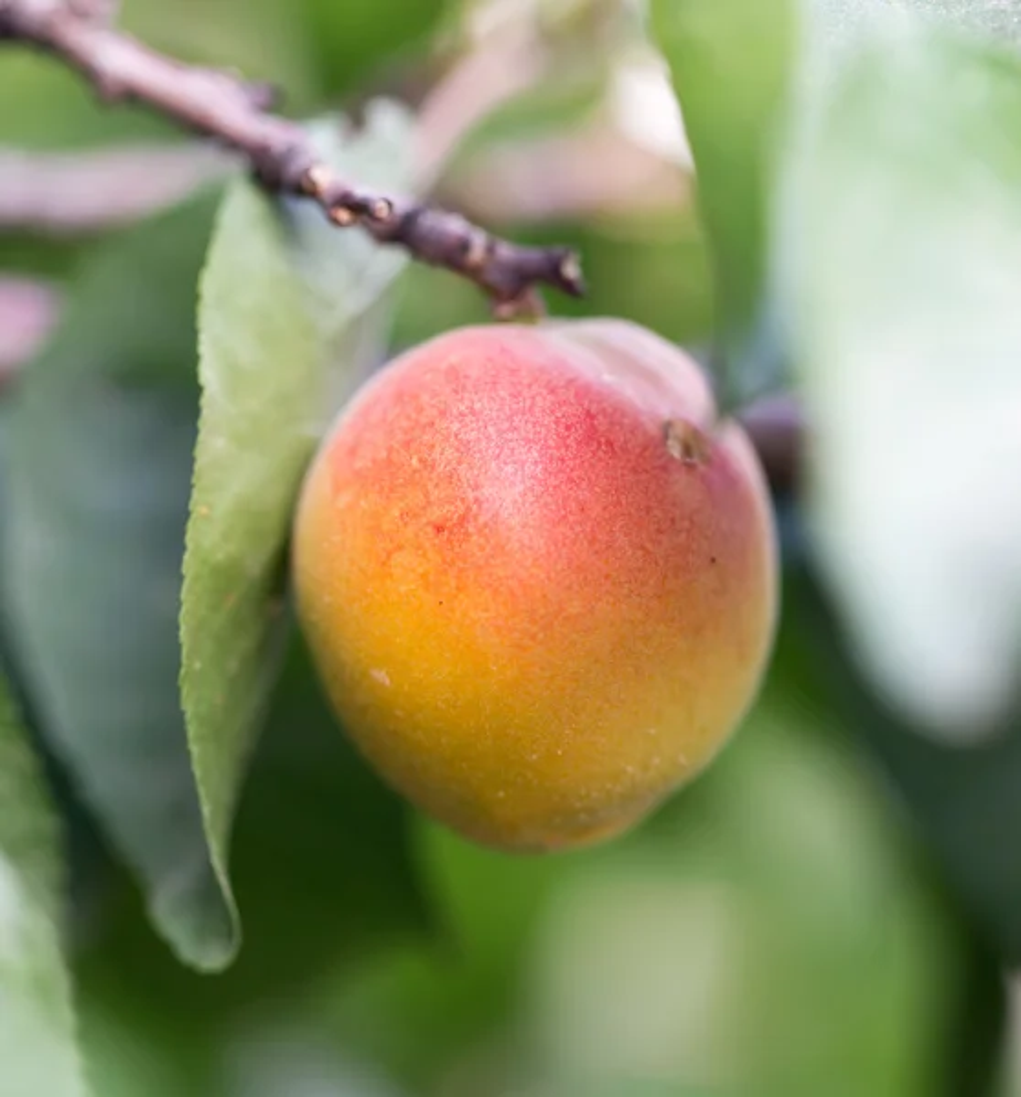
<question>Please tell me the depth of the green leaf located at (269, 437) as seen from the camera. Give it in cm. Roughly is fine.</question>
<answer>22</answer>
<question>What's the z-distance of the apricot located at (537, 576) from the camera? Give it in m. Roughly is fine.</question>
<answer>0.20</answer>
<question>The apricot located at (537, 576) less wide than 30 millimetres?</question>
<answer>no</answer>
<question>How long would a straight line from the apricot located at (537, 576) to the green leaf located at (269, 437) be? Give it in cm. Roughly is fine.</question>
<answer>3</answer>
